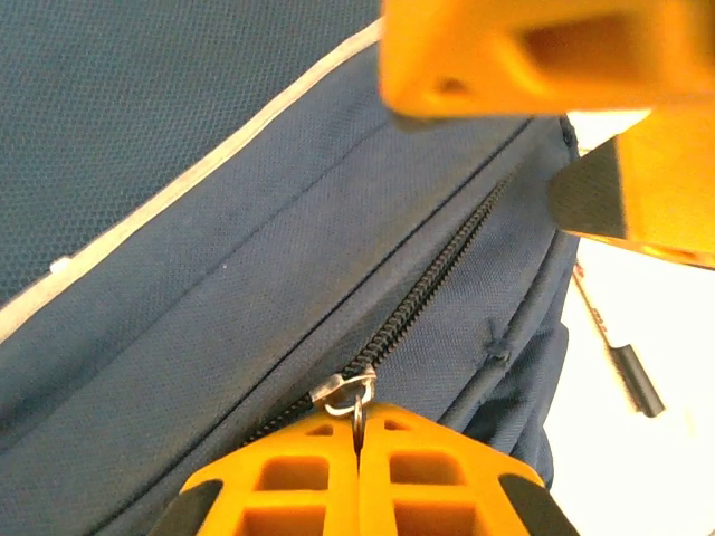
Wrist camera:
(1) In this picture, how far from the camera is the spot at pixel (604, 179)? Answer in inches. No need to be exact.
Solution: I'd estimate 4 inches.
(2) In this picture, how far from the camera is the spot at pixel (574, 338)? Answer in inches. No need to be exact.
Solution: I'd estimate 10 inches.
(3) In this picture, how far from the camera is the spot at pixel (278, 374)? Answer in inches. No need to be exact.
Solution: I'd estimate 4 inches.
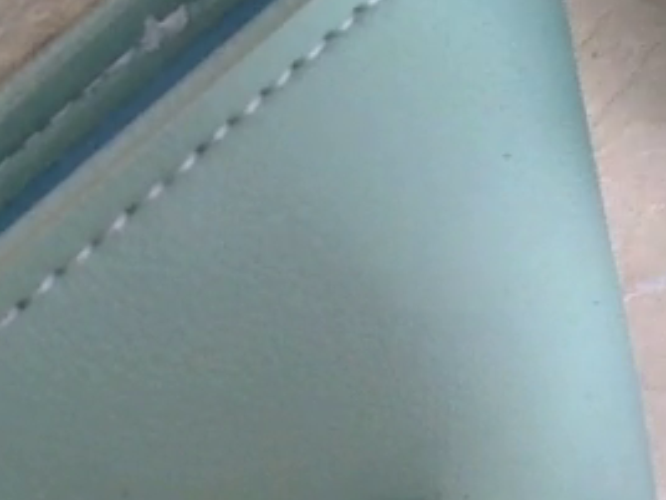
(4) In this picture, how far from the camera is the spot at pixel (349, 483)? Answer in inches. No need to be exact.
Solution: I'd estimate 3 inches.
(5) In this picture, how far from the camera is the spot at pixel (475, 73)? Answer in inches. No need to be exact.
Solution: I'd estimate 3 inches.
(6) In this picture, how far from the camera is the spot at pixel (443, 262)? Answer in inches. No need to be exact.
Solution: I'd estimate 3 inches.
